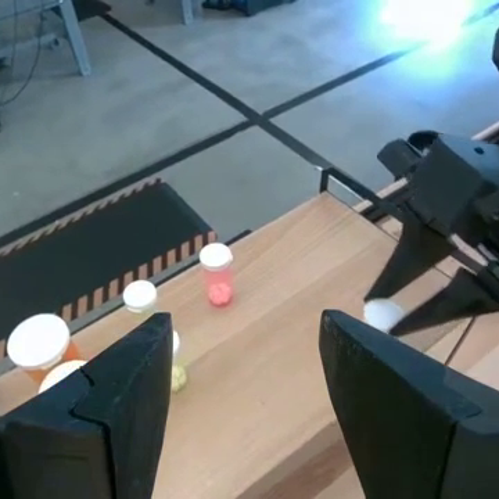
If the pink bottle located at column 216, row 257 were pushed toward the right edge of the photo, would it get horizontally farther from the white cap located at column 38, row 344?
yes
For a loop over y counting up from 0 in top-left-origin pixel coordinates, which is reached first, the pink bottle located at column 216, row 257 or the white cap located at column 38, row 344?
the pink bottle
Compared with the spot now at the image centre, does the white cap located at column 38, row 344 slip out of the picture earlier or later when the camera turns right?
earlier
